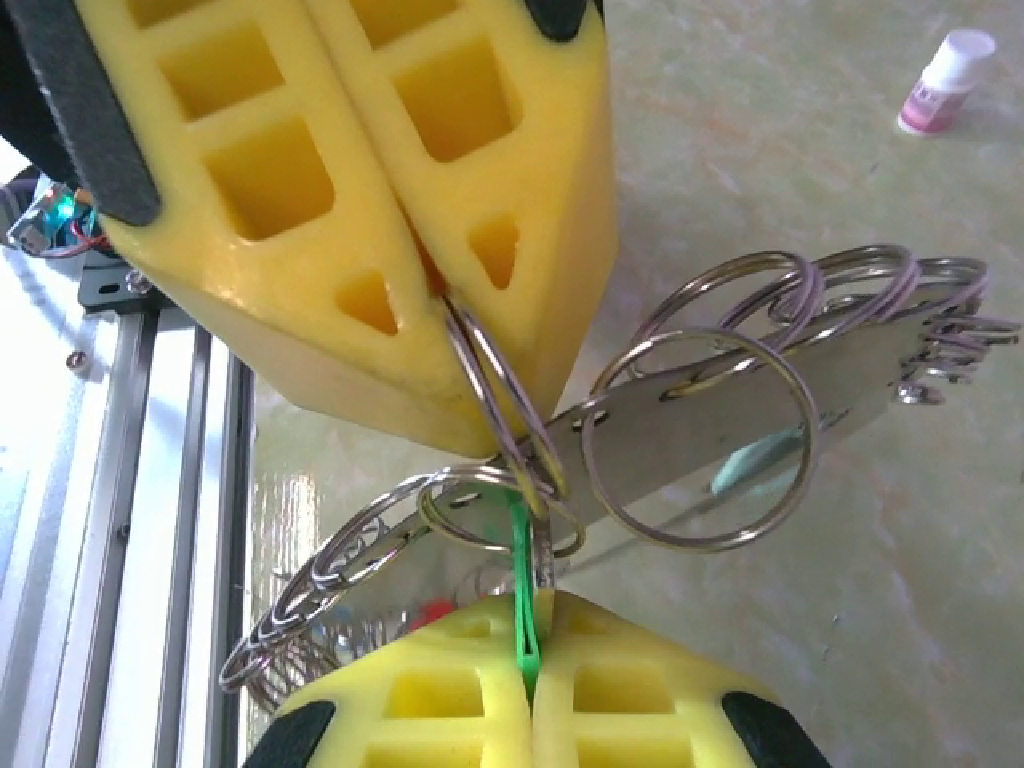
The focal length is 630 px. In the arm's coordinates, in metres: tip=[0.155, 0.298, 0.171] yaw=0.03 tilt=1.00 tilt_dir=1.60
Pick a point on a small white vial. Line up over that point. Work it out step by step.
Small white vial: pixel (957, 68)
Going straight down, the gripper lands at: (535, 717)
Gap right in the picture ≈ 0.242 m
Gap up in the picture ≈ 0.304 m
Picture right, in the arm's axes = (cos(yaw), sin(yaw)) = (cos(0.03), sin(0.03)) = (1.000, 0.030)
Picture up, in the arm's axes = (-sin(yaw), cos(yaw)) = (-0.030, 1.000)
Move = gap right × picture right + gap up × picture up = 0.242 × (1.000, 0.030) + 0.304 × (-0.030, 1.000) = (0.233, 0.311) m
Goal = tip + move = (0.155, 0.298) + (0.233, 0.311) = (0.388, 0.609) m
Distance to move = √(0.233² + 0.311²) = 0.389 m
Already lined up (within 0.02 m)? 0.389 ≥ 0.02, so no
